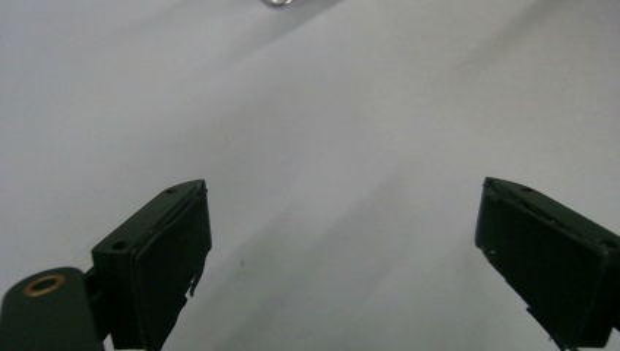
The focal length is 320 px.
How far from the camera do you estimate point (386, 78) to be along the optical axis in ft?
0.563

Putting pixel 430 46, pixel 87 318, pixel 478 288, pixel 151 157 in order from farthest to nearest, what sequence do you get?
pixel 430 46
pixel 151 157
pixel 478 288
pixel 87 318

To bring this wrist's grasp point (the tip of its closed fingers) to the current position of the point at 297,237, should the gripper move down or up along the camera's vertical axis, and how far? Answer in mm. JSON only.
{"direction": "down", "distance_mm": 19}

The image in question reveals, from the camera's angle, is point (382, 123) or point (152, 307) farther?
point (382, 123)

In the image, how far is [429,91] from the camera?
0.167m

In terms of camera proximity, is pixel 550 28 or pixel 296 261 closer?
pixel 296 261

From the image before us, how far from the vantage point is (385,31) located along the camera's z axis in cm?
19.0

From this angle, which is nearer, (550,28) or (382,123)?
(382,123)

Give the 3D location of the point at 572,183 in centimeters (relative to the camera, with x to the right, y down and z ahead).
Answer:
(11.9, 0.4, 14.2)

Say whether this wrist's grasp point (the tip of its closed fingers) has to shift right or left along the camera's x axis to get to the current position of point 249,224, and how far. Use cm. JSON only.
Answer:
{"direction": "left", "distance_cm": 3.5}

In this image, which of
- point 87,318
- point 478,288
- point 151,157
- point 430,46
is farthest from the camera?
point 430,46

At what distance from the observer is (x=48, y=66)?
0.172m

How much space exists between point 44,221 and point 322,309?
0.120m

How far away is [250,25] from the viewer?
19.1cm

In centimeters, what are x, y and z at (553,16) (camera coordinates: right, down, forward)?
(15.5, -10.0, 19.8)

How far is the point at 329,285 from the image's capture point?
0.120 metres

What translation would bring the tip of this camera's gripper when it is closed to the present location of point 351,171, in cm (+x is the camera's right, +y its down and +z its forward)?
(0.9, -0.8, 3.1)

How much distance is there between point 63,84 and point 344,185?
0.516 ft

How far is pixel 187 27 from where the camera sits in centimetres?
18.9

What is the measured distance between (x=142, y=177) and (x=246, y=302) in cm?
7.3

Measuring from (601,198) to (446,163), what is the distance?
0.222 ft

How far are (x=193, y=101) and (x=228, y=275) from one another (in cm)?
9.1

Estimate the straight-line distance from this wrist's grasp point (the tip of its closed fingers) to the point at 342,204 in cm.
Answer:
2.5

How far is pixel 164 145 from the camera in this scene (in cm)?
14.9

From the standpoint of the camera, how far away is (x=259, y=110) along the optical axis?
0.524 feet

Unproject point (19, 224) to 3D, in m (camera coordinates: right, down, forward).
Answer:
(-0.120, 0.021, 0.130)

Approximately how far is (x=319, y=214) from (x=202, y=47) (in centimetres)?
12.1
